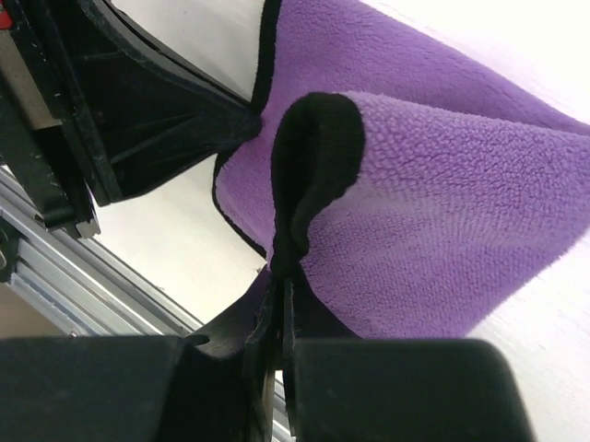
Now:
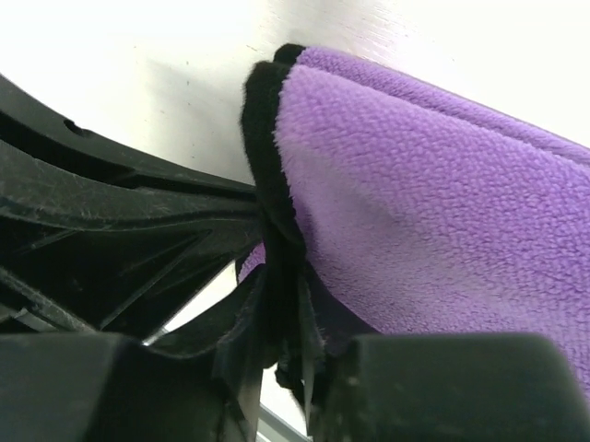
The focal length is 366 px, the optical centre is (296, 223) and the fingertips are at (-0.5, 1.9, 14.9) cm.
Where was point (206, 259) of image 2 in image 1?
[196, 143]
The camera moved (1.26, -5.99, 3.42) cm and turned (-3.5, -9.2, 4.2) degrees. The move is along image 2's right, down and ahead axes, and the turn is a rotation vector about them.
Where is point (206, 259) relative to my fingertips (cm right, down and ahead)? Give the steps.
Same point in image 1: (196, 143)
Lens distortion: small
Corrected for the turn = (196, 143) rotated by (3.5, 9.2, -4.2) degrees = (250, 127)
Disparity in y = 127 - 259 = -132 px
Pixels from centre = 127 - 223 = -96 px
Depth = (focal length * move down - pixels from centre * move ahead) / disparity = (366 * (-5.99) - (-96) * 3.42) / (-132) = (-2192.34 - (-328.32)) / (-132) = -1864.02 / (-132) = 14.1 cm
Right of the camera = (x - centre x) * depth / focal length = (206 - 296) * 14.1 / 366 = -3.5 cm
Down from the camera = (y - centre y) * depth / focal length = (259 - 223) * 14.1 / 366 = 1.4 cm
Offset = (right, down, depth) - fingertips = (-3.5, 1.4, 14.1) - (-0.5, 1.9, 14.9) = (-3.0, -0.5, -0.8) cm
Would closing now pinch that exact spot? maybe
